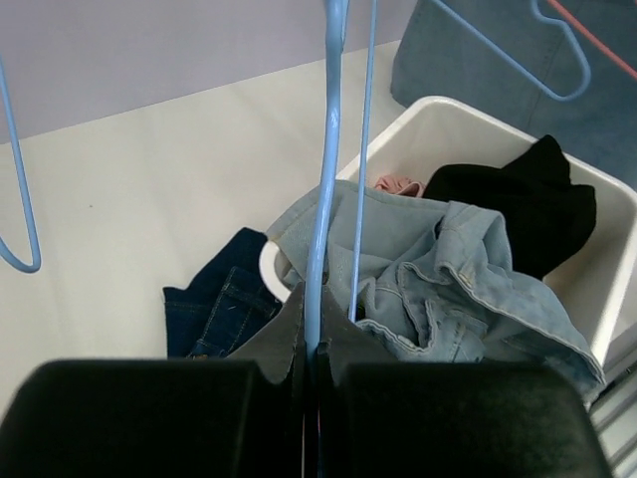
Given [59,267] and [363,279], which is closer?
[363,279]

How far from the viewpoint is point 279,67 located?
2.515 ft

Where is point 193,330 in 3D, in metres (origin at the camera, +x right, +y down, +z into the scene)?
(-0.141, 0.097, 0.430)

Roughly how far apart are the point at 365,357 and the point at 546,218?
0.384 m

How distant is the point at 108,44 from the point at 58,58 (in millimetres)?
72

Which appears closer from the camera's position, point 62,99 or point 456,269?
point 456,269

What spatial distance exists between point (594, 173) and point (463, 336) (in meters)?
0.263

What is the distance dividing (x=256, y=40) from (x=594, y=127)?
0.555m

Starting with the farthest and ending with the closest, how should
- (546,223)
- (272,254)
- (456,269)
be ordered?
1. (546,223)
2. (272,254)
3. (456,269)

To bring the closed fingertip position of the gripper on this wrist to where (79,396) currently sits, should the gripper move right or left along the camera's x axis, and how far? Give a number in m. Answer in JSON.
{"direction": "left", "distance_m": 0.018}

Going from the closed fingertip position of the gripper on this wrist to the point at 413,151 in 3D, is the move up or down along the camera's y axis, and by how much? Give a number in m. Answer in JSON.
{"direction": "up", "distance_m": 0.140}

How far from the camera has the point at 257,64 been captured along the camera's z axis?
2.412 feet

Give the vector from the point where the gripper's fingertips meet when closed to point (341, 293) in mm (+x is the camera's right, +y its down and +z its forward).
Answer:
(20, 23, 174)

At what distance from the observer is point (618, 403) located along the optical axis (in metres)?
0.456

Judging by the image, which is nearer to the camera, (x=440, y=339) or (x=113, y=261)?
(x=440, y=339)

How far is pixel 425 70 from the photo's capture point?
67.3 cm

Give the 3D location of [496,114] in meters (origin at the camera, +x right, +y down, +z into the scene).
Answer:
(0.275, -0.201, 0.602)

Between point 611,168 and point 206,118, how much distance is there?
2.005ft

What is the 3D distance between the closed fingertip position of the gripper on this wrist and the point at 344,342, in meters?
0.062

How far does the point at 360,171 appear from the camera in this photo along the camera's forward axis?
1.281 feet

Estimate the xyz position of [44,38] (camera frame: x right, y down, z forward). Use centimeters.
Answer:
(-38.0, -28.1, 52.9)

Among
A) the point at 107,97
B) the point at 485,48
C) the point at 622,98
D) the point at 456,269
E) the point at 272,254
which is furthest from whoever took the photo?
the point at 107,97

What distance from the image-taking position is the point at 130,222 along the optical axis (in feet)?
1.784

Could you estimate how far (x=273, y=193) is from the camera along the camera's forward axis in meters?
0.594

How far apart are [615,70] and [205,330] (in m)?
0.548

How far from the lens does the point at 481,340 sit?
1.147ft

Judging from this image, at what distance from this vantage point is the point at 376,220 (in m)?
0.391
